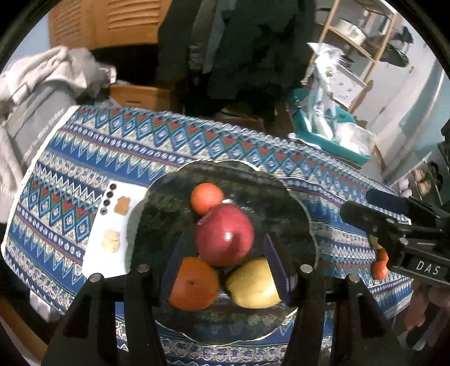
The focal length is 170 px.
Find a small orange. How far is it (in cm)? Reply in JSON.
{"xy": [206, 197], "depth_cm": 22.7}
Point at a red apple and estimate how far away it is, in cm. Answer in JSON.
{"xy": [225, 234], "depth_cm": 18.0}
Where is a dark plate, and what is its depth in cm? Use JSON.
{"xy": [157, 214], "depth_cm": 24.2}
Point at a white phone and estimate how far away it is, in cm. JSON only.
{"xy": [108, 239], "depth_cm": 19.7}
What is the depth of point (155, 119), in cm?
29.6
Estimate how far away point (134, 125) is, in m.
0.28
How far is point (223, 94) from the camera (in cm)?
45.2
